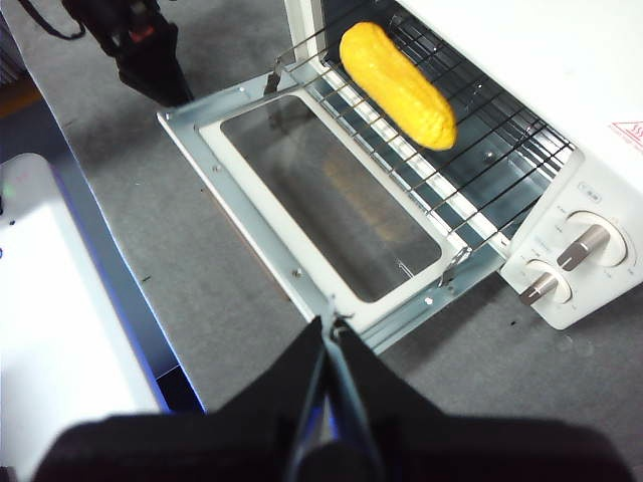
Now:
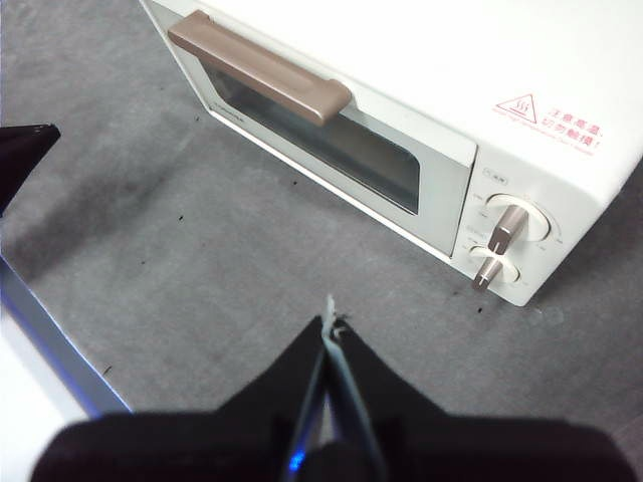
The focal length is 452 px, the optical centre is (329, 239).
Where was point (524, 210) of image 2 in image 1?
[607, 232]
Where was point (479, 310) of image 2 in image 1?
[512, 323]
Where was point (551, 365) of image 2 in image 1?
[568, 392]
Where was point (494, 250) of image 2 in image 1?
[563, 264]
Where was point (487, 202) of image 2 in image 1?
[569, 217]
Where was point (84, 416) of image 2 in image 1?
[114, 315]
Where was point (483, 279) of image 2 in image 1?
[536, 292]
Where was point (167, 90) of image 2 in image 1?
[262, 32]
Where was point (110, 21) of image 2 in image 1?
out of view
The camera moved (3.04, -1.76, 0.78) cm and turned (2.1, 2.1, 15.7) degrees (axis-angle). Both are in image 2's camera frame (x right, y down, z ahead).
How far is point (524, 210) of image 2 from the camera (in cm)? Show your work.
Same point in image 1: (607, 232)
Lens distortion: small
Corrected for the turn = (607, 232) rotated by (-2.1, -2.1, -15.7) degrees = (574, 177)
Parallax in x = 574 - 524 = 50 px
Pixels from centre = 574 - 329 = 245 px
Depth = (focal length * move right - pixels from centre * move ahead) / parallax = (452 * 3.04 - 245 * 0.78) / 50 = (1374.08 - 191.1) / 50 = 1182.98 / 50 = 23.7 cm
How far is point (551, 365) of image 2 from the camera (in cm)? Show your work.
Same point in image 1: (568, 392)
Lens distortion: small
Corrected for the turn = (568, 392) rotated by (-2.1, -2.1, -15.7) degrees = (584, 339)
Parallax in x = 584 - 551 = 33 px
Pixels from centre = 584 - 329 = 255 px
Depth = (focal length * move right - pixels from centre * move ahead) / parallax = (452 * 3.04 - 255 * 0.78) / 33 = (1374.08 - 198.9) / 33 = 1175.18 / 33 = 35.6 cm
